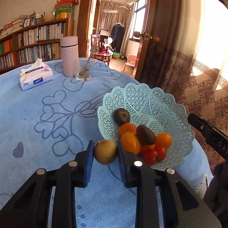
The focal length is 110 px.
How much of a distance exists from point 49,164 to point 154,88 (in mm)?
298

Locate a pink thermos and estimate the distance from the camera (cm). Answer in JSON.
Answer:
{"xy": [69, 56], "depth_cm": 31.7}

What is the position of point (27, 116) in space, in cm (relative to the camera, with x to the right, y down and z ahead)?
(-21.1, 0.5, 20.4)

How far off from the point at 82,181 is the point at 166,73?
930 millimetres

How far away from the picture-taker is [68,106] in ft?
0.845

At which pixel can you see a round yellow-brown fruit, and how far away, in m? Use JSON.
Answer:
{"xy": [105, 152], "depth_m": 0.100}

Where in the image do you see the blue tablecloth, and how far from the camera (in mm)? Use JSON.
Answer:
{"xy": [27, 122], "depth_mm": 192}

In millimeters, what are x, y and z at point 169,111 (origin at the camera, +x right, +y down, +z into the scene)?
(146, -8, 259)

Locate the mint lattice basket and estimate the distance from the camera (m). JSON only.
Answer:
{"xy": [145, 98], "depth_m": 0.281}

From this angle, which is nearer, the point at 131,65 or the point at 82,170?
the point at 82,170

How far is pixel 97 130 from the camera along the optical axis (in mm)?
224

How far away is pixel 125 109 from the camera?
242 mm

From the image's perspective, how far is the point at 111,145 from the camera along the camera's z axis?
0.105 metres

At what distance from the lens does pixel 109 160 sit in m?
0.101

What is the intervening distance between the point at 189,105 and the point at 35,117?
0.829 m

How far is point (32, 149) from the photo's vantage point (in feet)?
0.511

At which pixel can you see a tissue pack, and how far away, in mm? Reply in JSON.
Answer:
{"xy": [35, 77], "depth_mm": 276}

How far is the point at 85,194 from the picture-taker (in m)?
0.128

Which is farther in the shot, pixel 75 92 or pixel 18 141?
pixel 75 92

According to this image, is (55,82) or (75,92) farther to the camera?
(55,82)

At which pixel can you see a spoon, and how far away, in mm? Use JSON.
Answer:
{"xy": [83, 70], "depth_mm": 348}

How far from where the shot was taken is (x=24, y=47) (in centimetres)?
81.3

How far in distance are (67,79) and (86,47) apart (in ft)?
3.678
